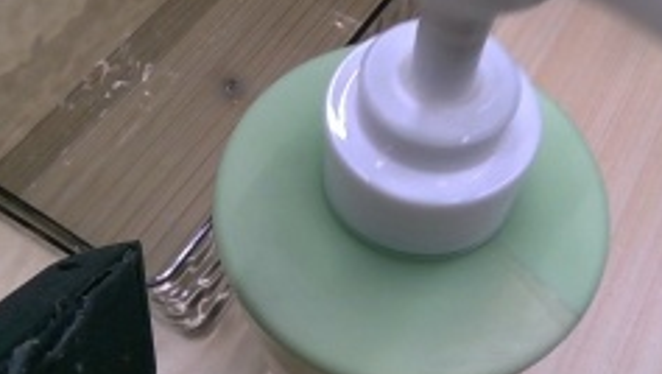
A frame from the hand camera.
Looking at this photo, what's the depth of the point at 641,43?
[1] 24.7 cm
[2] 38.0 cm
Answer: 2
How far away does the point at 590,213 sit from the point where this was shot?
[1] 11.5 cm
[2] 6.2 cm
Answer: 1
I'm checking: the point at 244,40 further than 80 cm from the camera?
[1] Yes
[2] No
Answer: 2
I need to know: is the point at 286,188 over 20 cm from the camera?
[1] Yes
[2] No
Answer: 2
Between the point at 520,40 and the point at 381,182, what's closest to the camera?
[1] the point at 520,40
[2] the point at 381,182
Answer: 2
